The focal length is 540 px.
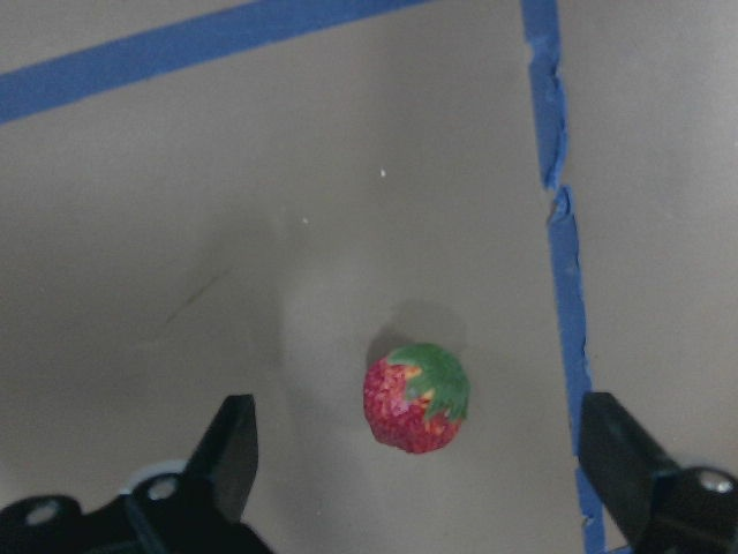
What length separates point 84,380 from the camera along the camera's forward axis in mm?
156

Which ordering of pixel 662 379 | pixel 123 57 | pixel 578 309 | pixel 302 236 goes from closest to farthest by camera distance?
1. pixel 123 57
2. pixel 302 236
3. pixel 578 309
4. pixel 662 379

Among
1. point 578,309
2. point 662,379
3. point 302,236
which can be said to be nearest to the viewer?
point 302,236

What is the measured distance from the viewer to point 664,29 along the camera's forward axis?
148mm

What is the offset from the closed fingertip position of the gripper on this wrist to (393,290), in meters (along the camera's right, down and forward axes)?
(-0.007, -0.034, 0.004)

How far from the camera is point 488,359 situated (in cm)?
18.1

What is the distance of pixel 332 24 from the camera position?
13.2 centimetres

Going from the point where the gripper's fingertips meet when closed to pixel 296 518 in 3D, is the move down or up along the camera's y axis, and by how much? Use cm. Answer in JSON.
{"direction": "down", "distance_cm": 4.8}

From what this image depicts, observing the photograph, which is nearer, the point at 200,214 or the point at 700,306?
the point at 200,214

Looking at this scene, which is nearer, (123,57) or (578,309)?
(123,57)

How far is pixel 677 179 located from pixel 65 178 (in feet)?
0.57

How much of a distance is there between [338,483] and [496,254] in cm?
9.7

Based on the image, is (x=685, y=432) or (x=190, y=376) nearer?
(x=190, y=376)

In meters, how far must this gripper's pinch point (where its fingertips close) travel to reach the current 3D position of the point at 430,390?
0.01

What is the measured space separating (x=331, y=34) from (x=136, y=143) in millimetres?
55

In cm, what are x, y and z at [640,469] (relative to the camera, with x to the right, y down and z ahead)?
(5.3, 3.9, 10.8)

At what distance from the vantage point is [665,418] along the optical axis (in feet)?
0.68

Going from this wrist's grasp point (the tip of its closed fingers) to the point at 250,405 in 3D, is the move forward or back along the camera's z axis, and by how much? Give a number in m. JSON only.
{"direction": "back", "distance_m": 0.019}

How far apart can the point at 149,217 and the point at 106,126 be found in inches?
0.96

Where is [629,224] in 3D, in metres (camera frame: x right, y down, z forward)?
(0.079, -0.016, 0.171)

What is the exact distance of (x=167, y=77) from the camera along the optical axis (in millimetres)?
130

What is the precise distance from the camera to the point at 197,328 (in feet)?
0.51

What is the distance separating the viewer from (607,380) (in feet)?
0.64

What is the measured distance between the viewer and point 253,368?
0.17 m

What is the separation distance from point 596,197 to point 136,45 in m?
0.13

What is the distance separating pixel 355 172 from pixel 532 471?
135 mm

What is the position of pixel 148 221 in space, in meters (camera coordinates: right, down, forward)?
(-0.060, -0.014, 0.142)
